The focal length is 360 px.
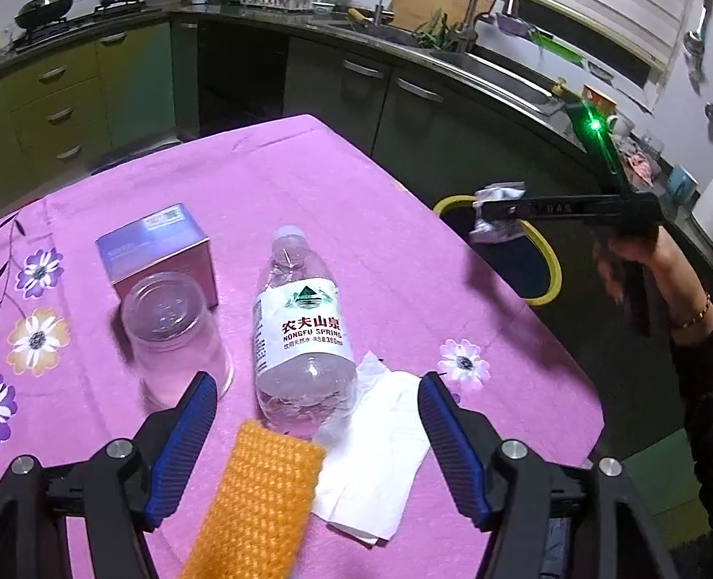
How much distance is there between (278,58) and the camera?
99.2 cm

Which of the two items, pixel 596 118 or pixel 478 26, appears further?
pixel 478 26

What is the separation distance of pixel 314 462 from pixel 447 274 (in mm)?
256

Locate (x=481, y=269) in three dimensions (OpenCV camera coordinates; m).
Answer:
(0.142, -0.022, 0.389)

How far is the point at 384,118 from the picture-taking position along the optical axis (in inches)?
35.65

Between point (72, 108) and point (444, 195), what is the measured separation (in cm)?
161.7

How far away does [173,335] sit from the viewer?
179 mm

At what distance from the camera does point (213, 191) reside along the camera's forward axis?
37.1 centimetres

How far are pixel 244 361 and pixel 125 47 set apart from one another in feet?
5.66

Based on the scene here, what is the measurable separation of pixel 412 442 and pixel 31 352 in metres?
0.33

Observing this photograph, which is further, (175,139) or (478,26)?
(175,139)

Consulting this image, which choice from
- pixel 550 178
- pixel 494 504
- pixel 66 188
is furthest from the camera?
pixel 550 178

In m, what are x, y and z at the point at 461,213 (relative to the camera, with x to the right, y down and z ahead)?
(0.177, -0.127, 0.574)

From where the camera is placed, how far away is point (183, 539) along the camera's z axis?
166 millimetres

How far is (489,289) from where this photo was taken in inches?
14.61

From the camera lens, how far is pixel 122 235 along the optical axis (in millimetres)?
216

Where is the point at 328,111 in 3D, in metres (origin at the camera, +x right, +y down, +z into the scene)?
(-0.076, -0.553, 1.009)

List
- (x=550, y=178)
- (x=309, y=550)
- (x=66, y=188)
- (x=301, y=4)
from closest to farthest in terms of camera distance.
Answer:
(x=309, y=550) < (x=66, y=188) < (x=550, y=178) < (x=301, y=4)

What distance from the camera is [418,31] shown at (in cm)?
105.8

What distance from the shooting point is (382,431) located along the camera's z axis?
24.8 cm

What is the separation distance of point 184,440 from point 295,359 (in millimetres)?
118

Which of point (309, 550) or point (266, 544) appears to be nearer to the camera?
point (266, 544)

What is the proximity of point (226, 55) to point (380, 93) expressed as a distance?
738mm
